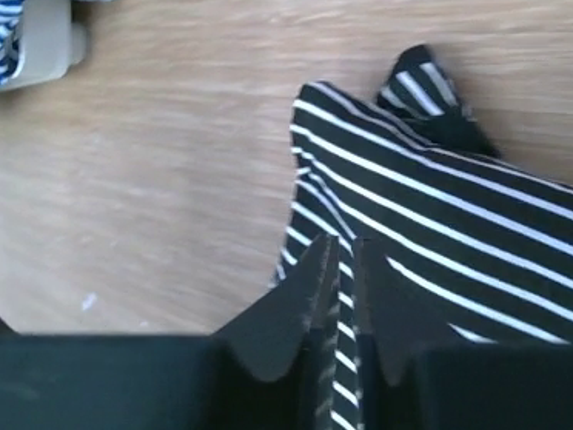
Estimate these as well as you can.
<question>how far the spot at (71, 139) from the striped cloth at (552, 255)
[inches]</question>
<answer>About 14.2 inches</answer>
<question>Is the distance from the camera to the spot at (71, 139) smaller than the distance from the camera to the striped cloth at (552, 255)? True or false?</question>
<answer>False</answer>
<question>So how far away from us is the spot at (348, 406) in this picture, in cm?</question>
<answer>About 25.1 centimeters</answer>
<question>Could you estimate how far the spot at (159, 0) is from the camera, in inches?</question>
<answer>About 14.3 inches</answer>
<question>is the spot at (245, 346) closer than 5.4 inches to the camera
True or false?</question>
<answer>True</answer>
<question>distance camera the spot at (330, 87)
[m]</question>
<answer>About 0.241 meters</answer>
